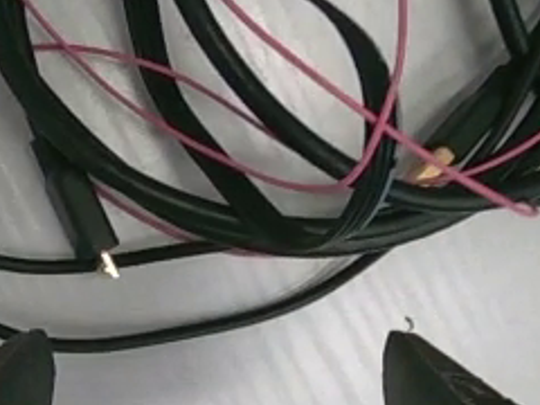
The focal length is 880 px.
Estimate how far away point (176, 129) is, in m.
0.19
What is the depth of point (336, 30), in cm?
20.0
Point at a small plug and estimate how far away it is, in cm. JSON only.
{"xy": [91, 232], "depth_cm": 19.0}
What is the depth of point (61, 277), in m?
0.20
